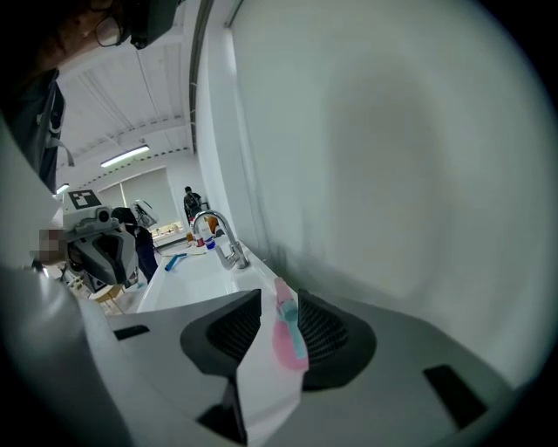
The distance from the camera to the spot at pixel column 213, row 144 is 65.5cm.
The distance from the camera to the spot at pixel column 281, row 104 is 37.4cm.
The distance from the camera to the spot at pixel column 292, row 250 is 61.9cm.
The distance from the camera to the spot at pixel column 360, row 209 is 28.8cm.
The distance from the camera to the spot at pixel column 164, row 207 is 323.6cm.
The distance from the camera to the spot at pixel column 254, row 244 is 81.9cm.
